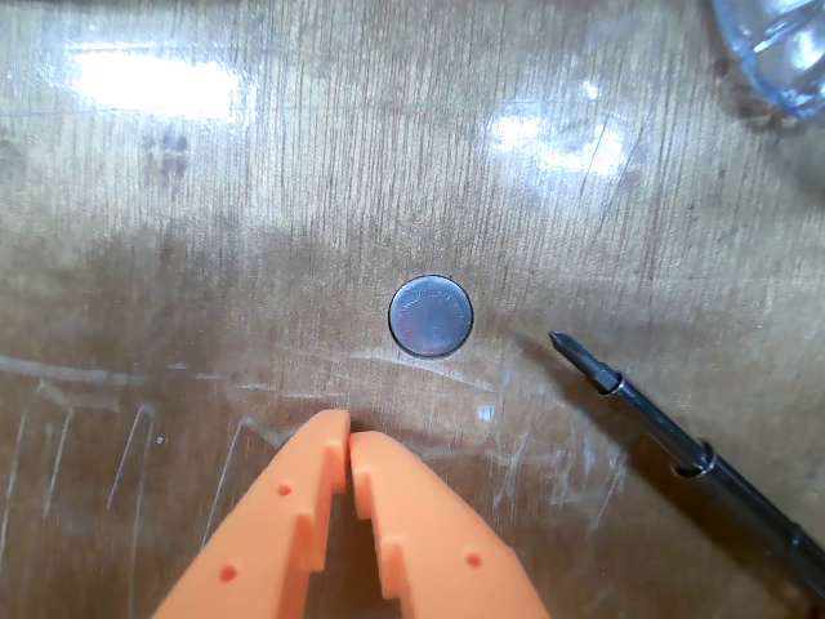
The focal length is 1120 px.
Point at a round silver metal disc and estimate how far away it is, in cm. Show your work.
Pixel: (431, 316)
Edge pixels: (388, 316), (473, 316)
Apparent size = 473 − 388 = 85 px
Actual size ≈ 1.2 cm
Depth = focal length × actual size ÷ apparent size = 1120 × 1.2 ÷ 85 = 15.8 cm
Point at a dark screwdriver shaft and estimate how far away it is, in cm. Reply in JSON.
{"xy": [670, 439], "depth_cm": 15.6}
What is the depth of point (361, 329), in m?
0.159
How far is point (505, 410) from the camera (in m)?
0.160
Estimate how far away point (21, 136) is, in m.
0.154
